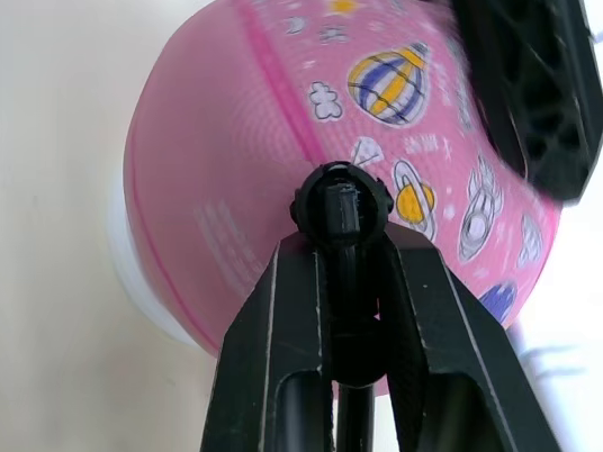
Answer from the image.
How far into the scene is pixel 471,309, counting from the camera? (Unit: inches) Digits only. 2.6
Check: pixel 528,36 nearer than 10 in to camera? yes
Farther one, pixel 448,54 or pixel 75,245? pixel 75,245
